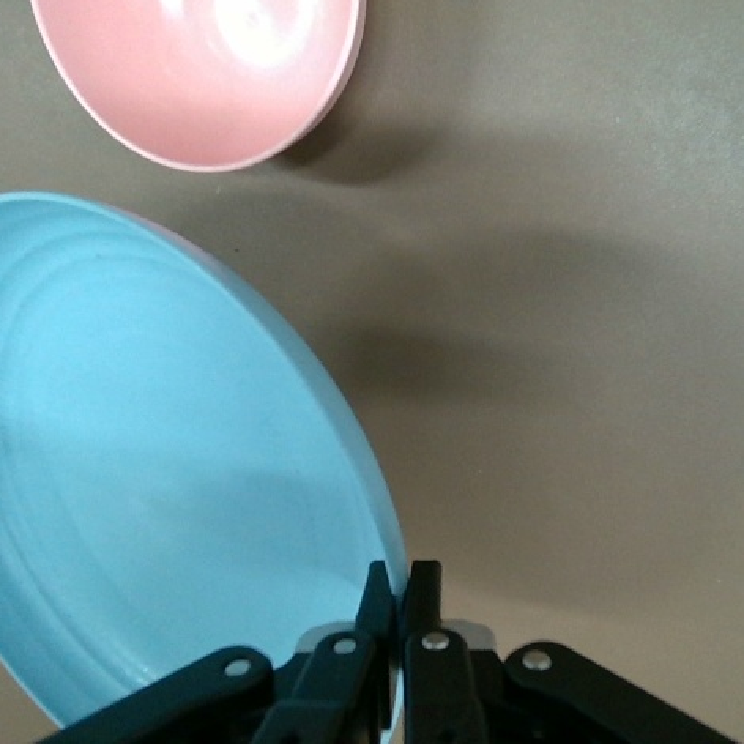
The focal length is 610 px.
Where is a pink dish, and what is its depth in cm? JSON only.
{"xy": [207, 78], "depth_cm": 27.6}
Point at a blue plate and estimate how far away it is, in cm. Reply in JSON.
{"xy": [164, 495], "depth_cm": 19.3}
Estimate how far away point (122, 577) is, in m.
0.210
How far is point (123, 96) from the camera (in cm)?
25.9
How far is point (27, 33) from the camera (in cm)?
29.8
